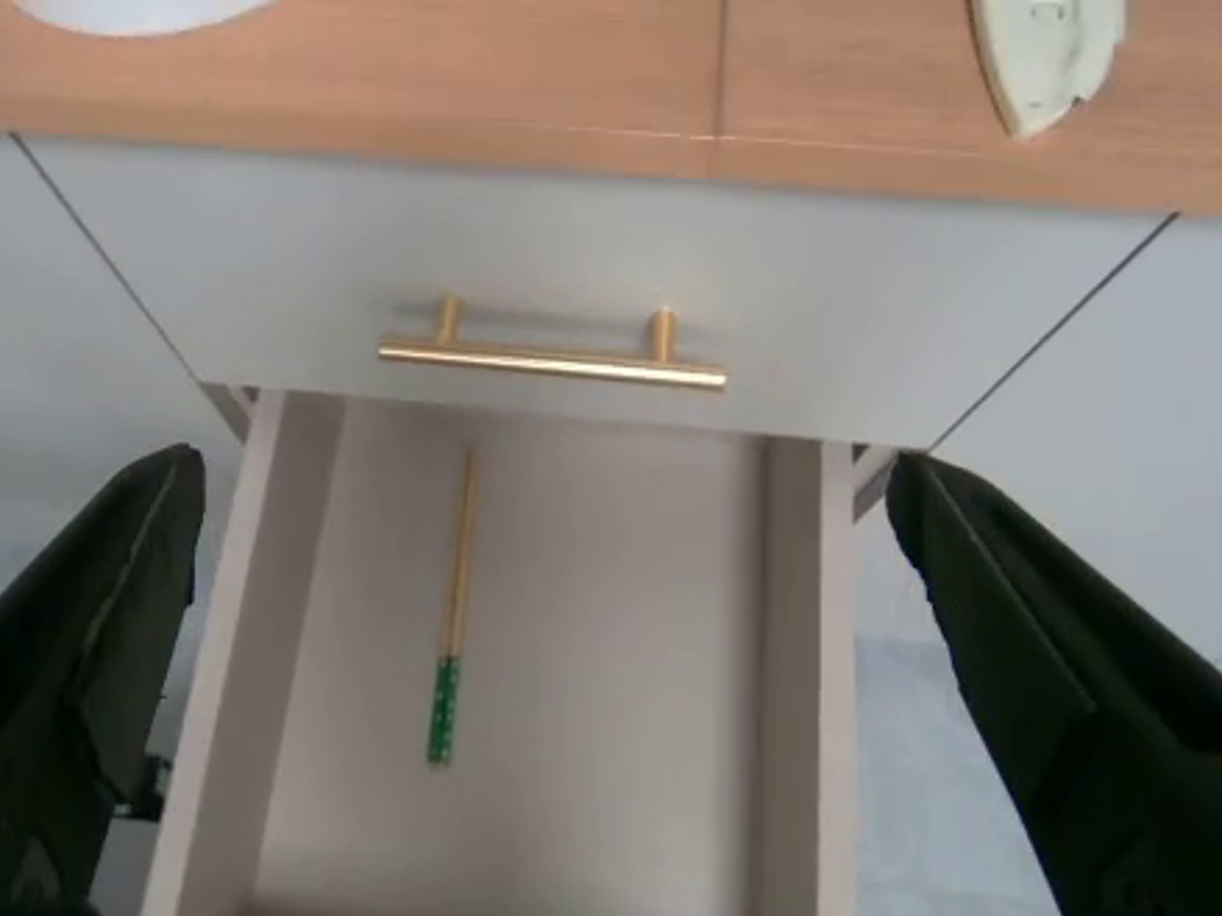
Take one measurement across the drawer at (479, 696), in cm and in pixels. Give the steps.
Physical size ~ 36.5 cm
Endpoints: (194, 682), (852, 716)
Apparent size = sqrt((852 - 194)**2 + (716 - 682)**2) = 659 px
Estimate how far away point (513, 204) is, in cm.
36.2
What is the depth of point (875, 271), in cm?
38.3
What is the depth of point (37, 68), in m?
0.316
